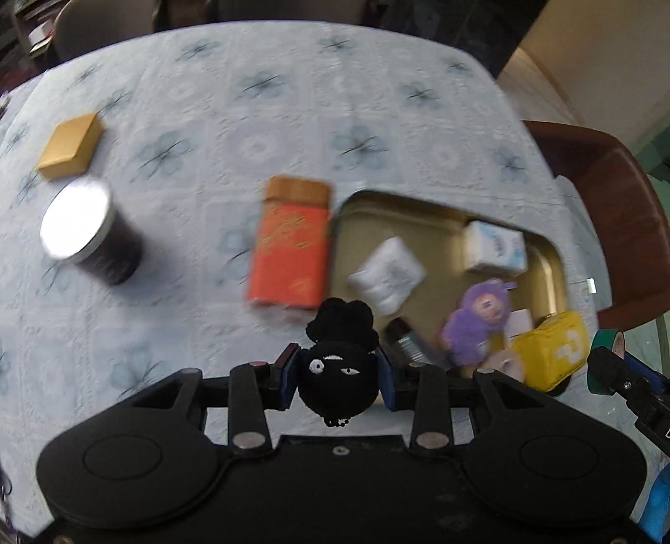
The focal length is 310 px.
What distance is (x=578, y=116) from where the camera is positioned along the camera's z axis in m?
1.947

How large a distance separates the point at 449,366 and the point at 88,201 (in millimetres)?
362

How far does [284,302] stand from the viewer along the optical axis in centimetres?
23.4

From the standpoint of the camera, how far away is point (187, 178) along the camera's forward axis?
0.320 meters

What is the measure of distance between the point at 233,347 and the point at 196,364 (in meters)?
0.041

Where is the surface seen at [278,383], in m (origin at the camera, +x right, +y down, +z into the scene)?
(-0.023, 0.038, 0.105)

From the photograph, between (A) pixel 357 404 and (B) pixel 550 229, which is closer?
(A) pixel 357 404

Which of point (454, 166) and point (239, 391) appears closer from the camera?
point (239, 391)

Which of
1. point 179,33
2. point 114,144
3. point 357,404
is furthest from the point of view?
point 179,33

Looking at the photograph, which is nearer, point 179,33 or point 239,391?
point 239,391

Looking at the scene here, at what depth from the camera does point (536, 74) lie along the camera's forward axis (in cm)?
210.4

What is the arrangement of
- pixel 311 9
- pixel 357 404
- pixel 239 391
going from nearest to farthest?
pixel 239 391
pixel 357 404
pixel 311 9

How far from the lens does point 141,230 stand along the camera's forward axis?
291mm

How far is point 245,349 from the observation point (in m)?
0.276

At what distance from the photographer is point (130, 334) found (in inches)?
10.09

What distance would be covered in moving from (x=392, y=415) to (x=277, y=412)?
0.358 feet

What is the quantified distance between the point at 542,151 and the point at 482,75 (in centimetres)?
29.3

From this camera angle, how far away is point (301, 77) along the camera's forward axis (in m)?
0.406

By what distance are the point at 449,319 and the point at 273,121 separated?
32.3 centimetres

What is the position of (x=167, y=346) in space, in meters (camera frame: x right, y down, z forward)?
(-0.168, 0.066, 0.262)

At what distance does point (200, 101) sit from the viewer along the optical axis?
36.0 centimetres

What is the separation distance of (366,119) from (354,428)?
383mm

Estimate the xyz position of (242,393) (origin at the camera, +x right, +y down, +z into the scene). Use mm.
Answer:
(-29, 33, 82)
